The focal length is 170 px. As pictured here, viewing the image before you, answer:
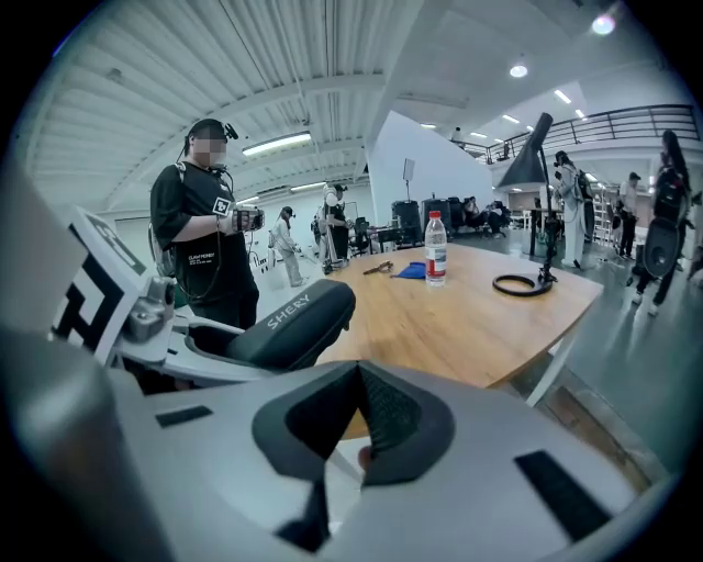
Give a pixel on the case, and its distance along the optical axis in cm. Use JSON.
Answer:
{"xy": [292, 319], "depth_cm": 13.4}

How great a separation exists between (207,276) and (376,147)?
3.960 metres

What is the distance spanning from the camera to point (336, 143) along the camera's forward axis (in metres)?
3.072

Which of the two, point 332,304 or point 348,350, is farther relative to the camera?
point 348,350

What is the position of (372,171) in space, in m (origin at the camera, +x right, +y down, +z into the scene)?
(0.407, -2.346, 3.210)

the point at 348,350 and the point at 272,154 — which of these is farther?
the point at 272,154

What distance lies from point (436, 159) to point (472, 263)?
4384 mm

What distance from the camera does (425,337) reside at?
29.3 centimetres

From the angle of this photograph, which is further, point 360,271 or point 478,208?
point 478,208

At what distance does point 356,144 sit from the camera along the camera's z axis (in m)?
3.131

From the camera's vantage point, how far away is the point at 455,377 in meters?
0.197

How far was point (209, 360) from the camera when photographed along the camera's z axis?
0.076 metres

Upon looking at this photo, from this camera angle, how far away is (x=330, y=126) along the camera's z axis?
2.477 meters

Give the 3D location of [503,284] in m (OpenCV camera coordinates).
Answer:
(0.456, 0.015, 0.406)

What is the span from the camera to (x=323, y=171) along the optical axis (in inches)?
171.75

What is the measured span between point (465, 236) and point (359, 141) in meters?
3.604

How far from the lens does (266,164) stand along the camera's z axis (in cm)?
312.9

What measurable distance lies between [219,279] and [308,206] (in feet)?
15.058
